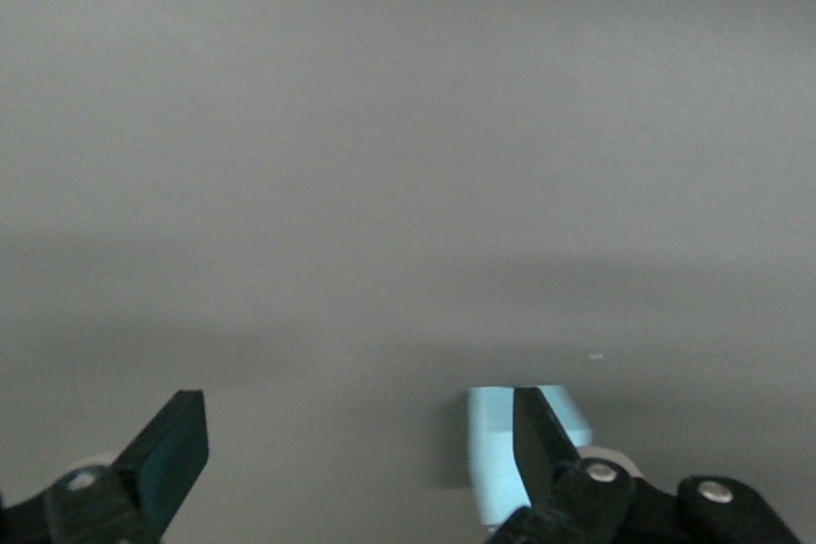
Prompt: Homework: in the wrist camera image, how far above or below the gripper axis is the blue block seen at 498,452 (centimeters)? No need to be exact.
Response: down: 10

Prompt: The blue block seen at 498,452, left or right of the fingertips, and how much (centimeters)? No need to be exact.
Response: right: 8

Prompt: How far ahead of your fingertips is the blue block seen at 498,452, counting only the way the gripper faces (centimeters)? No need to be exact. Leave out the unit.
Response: 16

